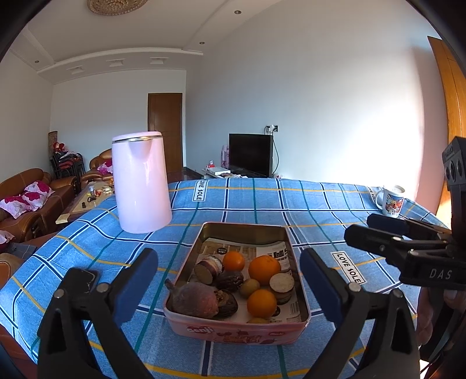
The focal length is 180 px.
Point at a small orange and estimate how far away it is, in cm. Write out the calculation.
Pixel: (234, 260)
Opposite edges: (222, 260), (245, 260)
Size in the image = 245 − 222 = 23 px
Actual size ≈ 3.3 cm
Depth = focal length × actual size ÷ size in the image = 180 × 3.3 ÷ 23 = 25.8 cm
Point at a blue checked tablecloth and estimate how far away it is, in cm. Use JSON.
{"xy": [291, 204], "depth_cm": 48.5}
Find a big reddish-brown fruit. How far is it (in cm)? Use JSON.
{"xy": [194, 300], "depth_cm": 15.1}
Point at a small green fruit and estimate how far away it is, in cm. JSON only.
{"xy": [250, 286], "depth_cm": 20.6}
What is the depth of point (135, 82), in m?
3.095
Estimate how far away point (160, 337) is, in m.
0.146
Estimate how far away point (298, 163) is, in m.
1.606
